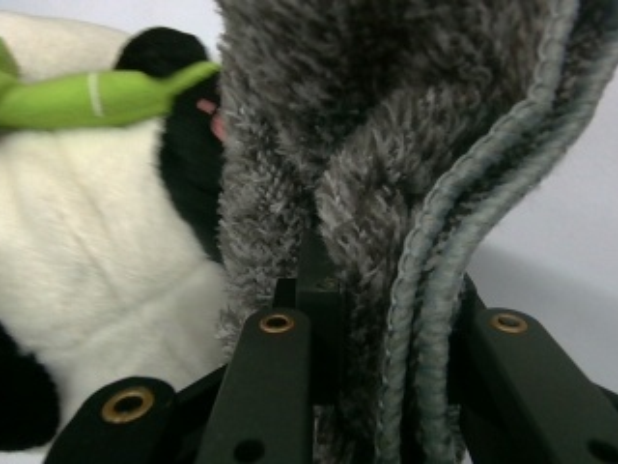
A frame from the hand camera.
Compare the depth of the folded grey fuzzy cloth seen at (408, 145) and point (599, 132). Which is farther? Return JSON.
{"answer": "point (599, 132)"}
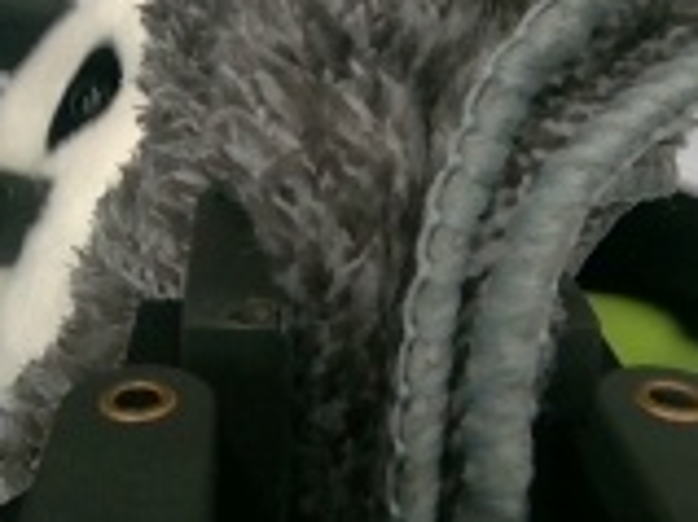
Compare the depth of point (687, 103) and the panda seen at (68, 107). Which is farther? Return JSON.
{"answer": "panda seen at (68, 107)"}
